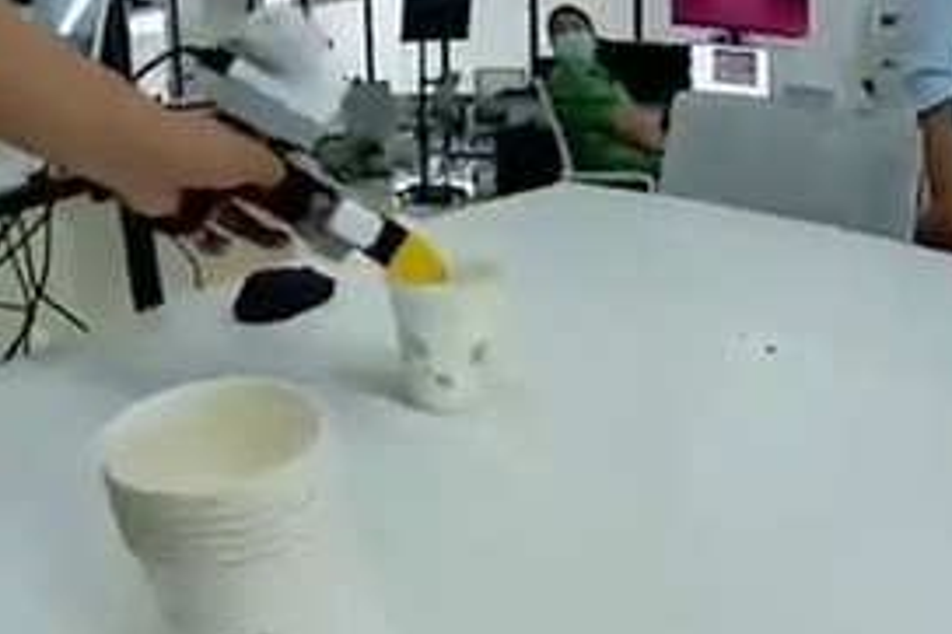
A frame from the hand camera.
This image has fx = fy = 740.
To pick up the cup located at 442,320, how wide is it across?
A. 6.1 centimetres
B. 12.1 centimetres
A. 6.1 centimetres
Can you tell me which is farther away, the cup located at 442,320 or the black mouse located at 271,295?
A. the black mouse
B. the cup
A. the black mouse
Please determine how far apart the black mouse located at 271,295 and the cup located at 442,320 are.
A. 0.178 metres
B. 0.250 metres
B. 0.250 metres
